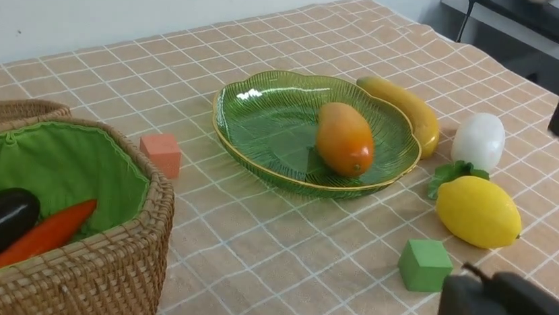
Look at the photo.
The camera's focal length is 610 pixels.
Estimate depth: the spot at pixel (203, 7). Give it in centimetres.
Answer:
101.9 cm.
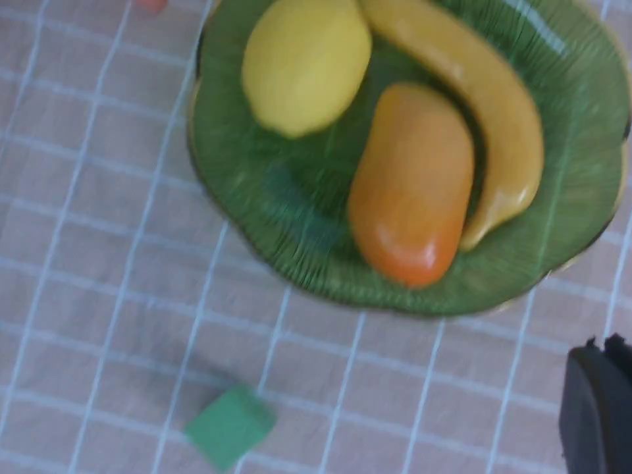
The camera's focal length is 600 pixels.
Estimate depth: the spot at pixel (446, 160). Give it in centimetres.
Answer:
30.0 cm.
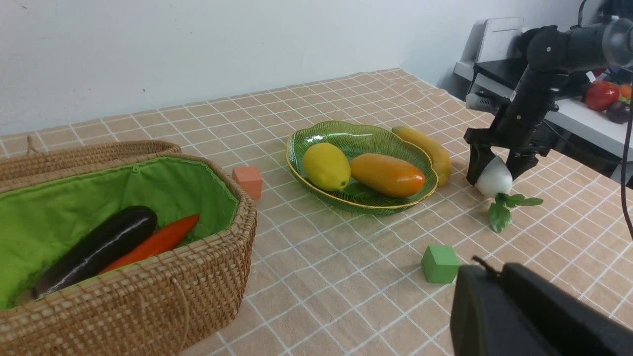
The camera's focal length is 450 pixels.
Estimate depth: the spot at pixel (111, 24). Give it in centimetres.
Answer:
72.4 cm.
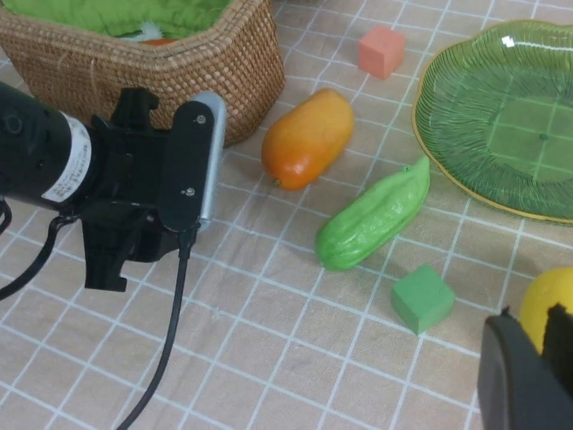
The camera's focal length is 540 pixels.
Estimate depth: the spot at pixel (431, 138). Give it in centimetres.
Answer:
51.5 cm.
